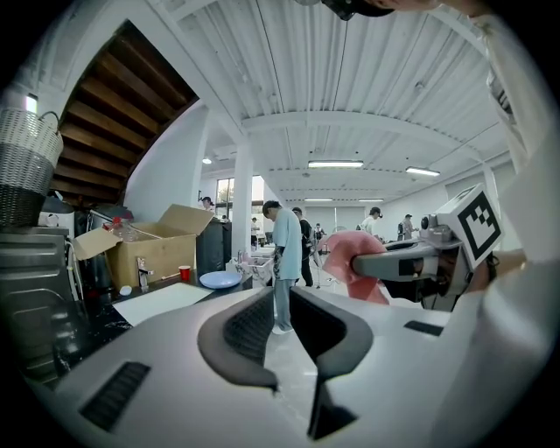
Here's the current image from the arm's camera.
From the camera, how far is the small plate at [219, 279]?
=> Its depth is about 76.3 cm.
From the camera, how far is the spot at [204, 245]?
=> Its depth is about 141.0 cm.
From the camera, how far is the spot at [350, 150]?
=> Its depth is about 246.5 cm.
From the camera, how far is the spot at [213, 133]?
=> Its depth is about 217.5 cm.
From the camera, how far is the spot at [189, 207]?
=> Its depth is about 113.6 cm.
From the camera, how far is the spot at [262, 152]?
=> Its depth is about 271.5 cm.
